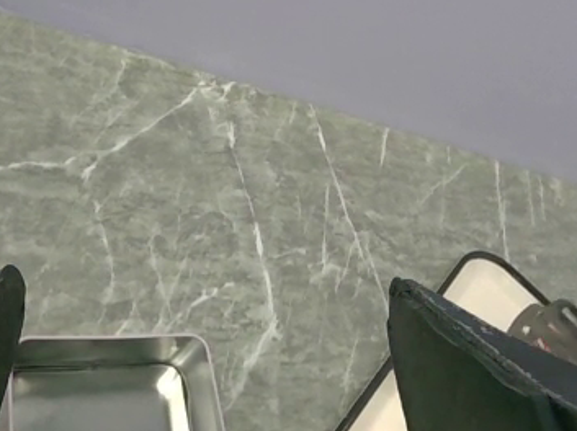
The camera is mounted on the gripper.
**What's the spatial distance between the point at [221, 170] and the point at [358, 294]?
[A] 0.277m
[B] 0.085m
[C] 0.154m**
C

**What's the spatial distance between the point at [188, 265] and the point at [59, 260]?
[A] 0.060m
[B] 0.094m
[C] 0.149m**
B

**What's the spatial distance between the point at [438, 160] and the point at [355, 322]?
[A] 0.257m
[B] 0.396m**
A

